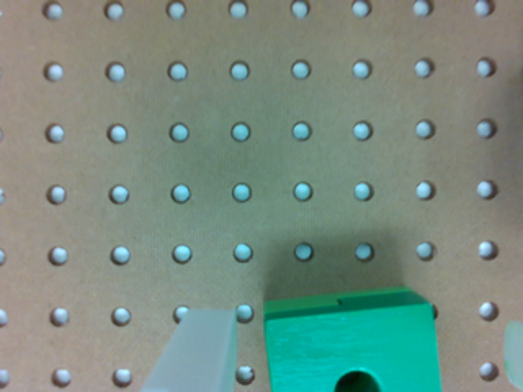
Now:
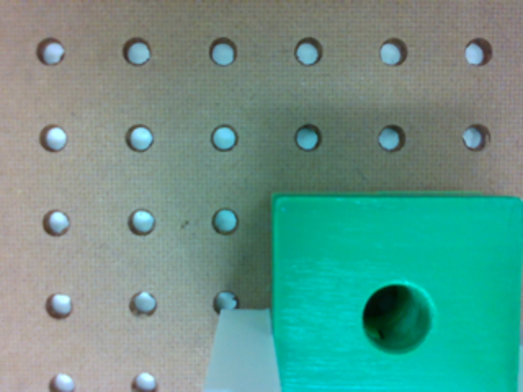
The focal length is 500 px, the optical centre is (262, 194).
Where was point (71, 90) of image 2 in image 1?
[133, 221]
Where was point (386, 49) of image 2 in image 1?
[358, 188]
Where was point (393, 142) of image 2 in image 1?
[366, 253]
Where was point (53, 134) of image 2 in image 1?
[119, 252]
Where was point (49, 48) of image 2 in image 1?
[117, 190]
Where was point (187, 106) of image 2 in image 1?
[216, 231]
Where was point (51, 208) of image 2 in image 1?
[117, 305]
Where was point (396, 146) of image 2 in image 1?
[368, 256]
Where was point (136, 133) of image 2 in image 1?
[179, 249]
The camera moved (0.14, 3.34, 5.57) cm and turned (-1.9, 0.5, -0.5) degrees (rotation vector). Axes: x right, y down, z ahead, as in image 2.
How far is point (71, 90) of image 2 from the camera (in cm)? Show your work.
Match in image 1: (133, 221)
Lens distortion: small
Without the rotation = (133, 221) rotated by (1.9, -0.5, 0.5) degrees = (128, 203)
Parallax in y = 203 - 90 = 113 px
Pixels from centre = 203 - 194 = 9 px
Depth = (focal length * move down - pixels from centre * move ahead) / parallax = (500 * 3.34 - 9 * 5.57) / 113 = (1670 - 50.13) / 113 = 1619.87 / 113 = 14.3 cm
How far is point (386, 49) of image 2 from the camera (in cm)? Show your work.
Match in image 1: (358, 188)
Lens distortion: small
Without the rotation = (358, 188) rotated by (1.9, -0.5, 0.5) degrees = (354, 172)
Parallax in y = 172 - 49 = 123 px
Pixels from centre = 172 - 194 = -22 px
Depth = (focal length * move down - pixels from centre * move ahead) / parallax = (500 * 3.34 - (-22) * 5.57) / 123 = (1670 - (-122.54)) / 123 = 1792.54 / 123 = 14.6 cm
